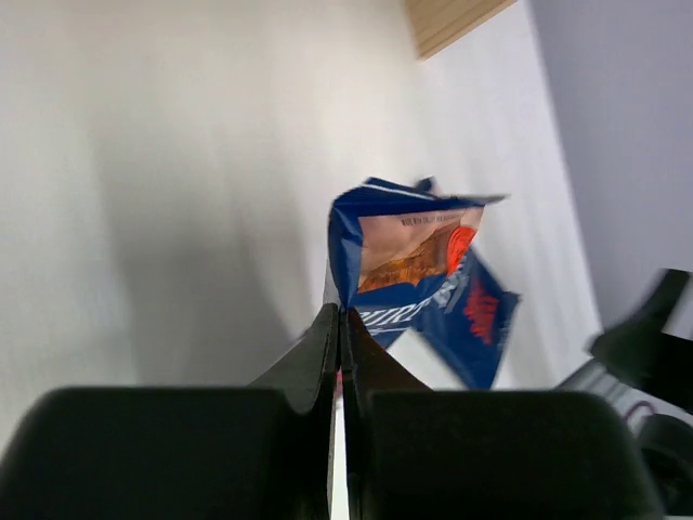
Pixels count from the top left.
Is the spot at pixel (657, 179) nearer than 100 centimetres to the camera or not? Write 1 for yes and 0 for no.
1
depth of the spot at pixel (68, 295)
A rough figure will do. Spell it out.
twenty-one centimetres
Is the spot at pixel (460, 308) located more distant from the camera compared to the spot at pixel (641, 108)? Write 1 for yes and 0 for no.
0
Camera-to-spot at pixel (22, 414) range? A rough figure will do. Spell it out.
twenty centimetres
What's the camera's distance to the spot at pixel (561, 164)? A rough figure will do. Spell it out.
sixty-six centimetres
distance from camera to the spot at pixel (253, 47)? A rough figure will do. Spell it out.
thirty-one centimetres
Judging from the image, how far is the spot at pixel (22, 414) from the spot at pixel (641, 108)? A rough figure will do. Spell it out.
eighty centimetres
